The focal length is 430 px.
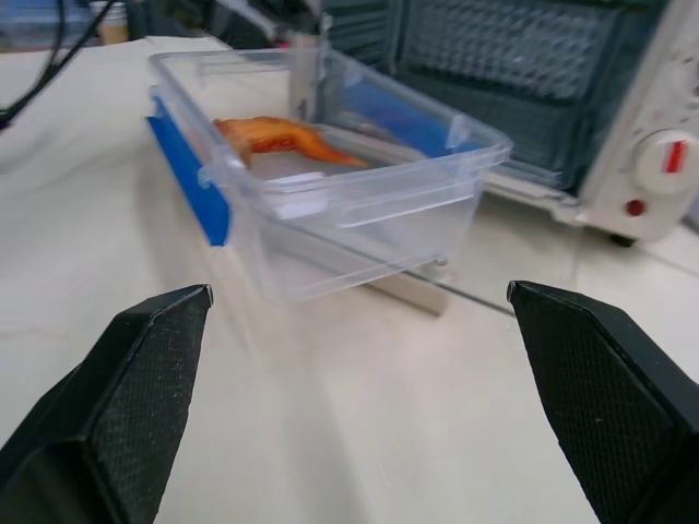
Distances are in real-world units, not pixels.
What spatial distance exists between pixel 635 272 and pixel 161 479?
32.4cm

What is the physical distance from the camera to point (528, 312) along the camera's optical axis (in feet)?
0.31

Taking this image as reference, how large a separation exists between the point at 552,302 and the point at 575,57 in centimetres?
43.0

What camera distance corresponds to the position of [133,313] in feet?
0.24

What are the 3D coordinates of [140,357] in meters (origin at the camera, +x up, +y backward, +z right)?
(-0.015, -0.067, -0.032)

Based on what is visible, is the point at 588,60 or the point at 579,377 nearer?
the point at 579,377

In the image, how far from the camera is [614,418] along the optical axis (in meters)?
0.07

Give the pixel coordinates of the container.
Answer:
(329, 186)

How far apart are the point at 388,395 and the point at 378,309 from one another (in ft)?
0.20

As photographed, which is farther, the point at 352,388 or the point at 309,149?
the point at 309,149

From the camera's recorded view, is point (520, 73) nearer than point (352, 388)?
No

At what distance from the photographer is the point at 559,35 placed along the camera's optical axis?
41.7cm

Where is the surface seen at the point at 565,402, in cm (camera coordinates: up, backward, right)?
(-2.6, -7.8, 4.0)

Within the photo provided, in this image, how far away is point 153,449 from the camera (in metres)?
0.07

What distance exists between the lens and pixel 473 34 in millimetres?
464

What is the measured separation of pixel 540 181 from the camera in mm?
331

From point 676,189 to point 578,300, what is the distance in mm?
266

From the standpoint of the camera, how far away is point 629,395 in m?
0.06
